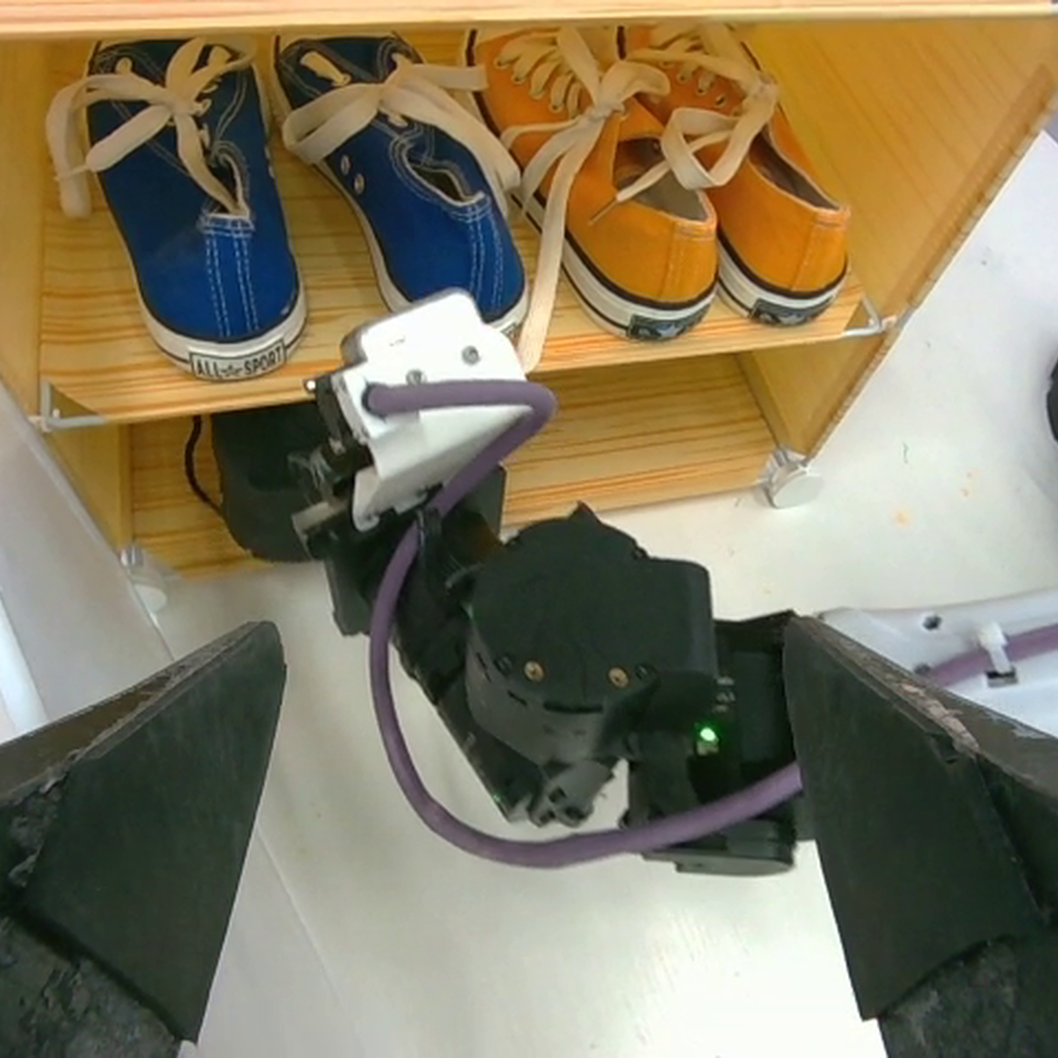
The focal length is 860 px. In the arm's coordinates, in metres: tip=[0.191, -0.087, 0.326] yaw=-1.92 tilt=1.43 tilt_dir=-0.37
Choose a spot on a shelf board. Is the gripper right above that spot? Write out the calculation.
Shelf board: pixel (653, 430)
Going straight down, the gripper lands at: (459, 902)
Offset right in the image ≈ 0.113 m
Offset up in the image ≈ 0.280 m
Image right, in the arm's axes = (cos(yaw), sin(yaw)) = (cos(-1.92), sin(-1.92)) = (-0.342, -0.940)
Image up, in the arm's axes = (-sin(yaw), cos(yaw)) = (0.940, -0.342)
Move = offset right × image right + offset up × image up = 0.113 × (-0.342, -0.940) + 0.280 × (0.940, -0.342) = (0.225, -0.202) m
Target = tip + move = (0.191, -0.087) + (0.225, -0.202) = (0.416, -0.289) m
Length of the move = √(0.225² + (-0.202)²) = 0.302 m
Lined up (within 0.02 m)? 0.302 ≥ 0.02, so no
